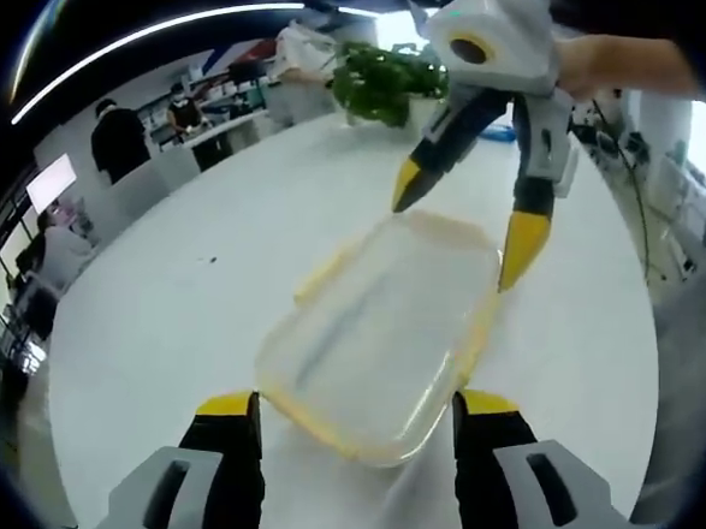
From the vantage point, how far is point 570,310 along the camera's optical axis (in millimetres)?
184

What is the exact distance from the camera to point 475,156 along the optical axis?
0.476 m

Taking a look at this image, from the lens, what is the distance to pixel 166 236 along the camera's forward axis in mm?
449

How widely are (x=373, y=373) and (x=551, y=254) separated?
0.833ft

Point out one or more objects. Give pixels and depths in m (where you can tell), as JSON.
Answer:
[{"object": "white round table", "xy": [181, 310], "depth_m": 0.270}, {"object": "green plant", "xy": [384, 82], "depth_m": 0.476}, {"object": "yellow latches", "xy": [324, 274], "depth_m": 0.270}, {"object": "clear container", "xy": [380, 334]}]

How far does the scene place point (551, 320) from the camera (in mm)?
183

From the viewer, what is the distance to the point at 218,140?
2.767 m

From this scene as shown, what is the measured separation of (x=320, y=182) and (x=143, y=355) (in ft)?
1.339

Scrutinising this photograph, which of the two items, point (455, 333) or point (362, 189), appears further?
point (362, 189)

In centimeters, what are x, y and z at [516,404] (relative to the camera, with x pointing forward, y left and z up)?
(14.1, -12.3, -10.3)

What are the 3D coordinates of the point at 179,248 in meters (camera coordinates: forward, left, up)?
(0.389, 0.315, 0.033)

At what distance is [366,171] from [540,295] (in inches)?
14.63

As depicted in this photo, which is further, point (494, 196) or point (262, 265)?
point (494, 196)

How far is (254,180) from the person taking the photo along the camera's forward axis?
0.553 m

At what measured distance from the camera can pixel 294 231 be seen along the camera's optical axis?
0.350m

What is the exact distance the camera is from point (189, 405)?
17.5 cm

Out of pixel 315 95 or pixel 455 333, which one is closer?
pixel 455 333

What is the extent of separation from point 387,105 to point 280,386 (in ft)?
2.033
